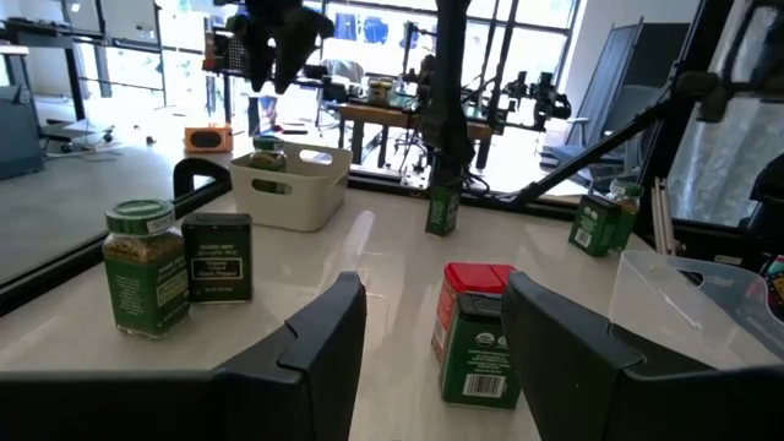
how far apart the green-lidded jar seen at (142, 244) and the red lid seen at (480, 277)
I'd say 0.284 m.
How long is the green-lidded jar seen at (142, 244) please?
That's around 0.126 m.
